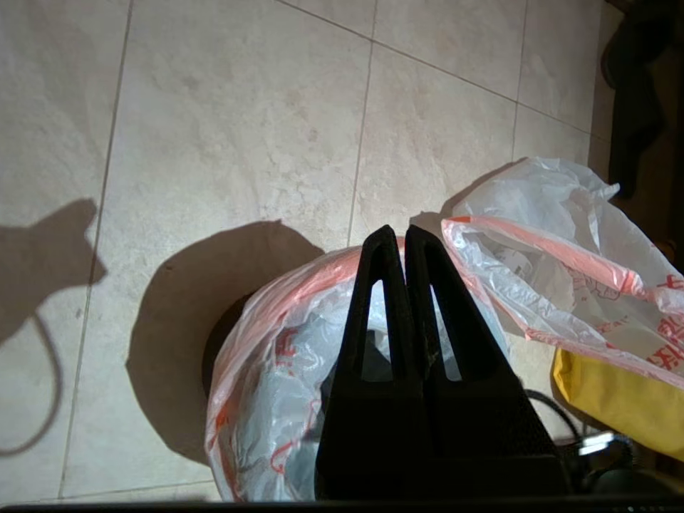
How much greater is the camera distance to the point at (575, 164) than to the point at (345, 144)? Reply in plain English.
=> The depth offset of the point at (575, 164) relative to the point at (345, 144) is 0.169 m.
farther from camera: the point at (145, 193) than the point at (566, 287)? True or false?
=> False
Estimate the distance between the camera and the point at (428, 130). Reply in plain English.
=> Relative to the camera, the point at (428, 130) sits at a depth of 0.707 m.
